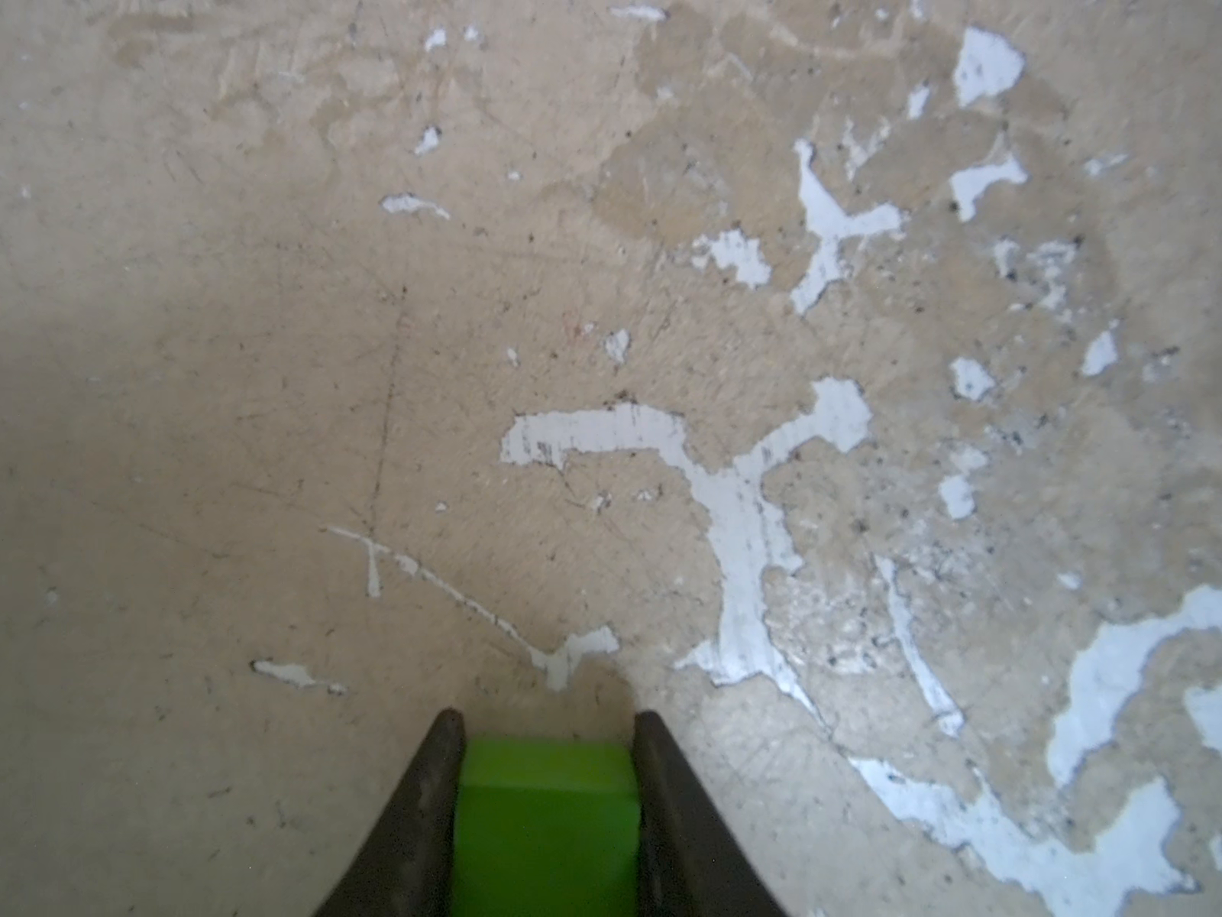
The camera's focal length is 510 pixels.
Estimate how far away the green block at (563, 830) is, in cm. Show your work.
Physical size ≈ 2.6 cm
Edges: (454, 826), (637, 834)
Size in the image = √((637 − 454)² + (834 − 826)²) = 183 px
Depth = focal length × physical size ÷ size in the image = 510 × 2.6 ÷ 183 = 7.2 cm
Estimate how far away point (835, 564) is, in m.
0.100
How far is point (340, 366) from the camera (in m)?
0.102
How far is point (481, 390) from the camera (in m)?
0.102
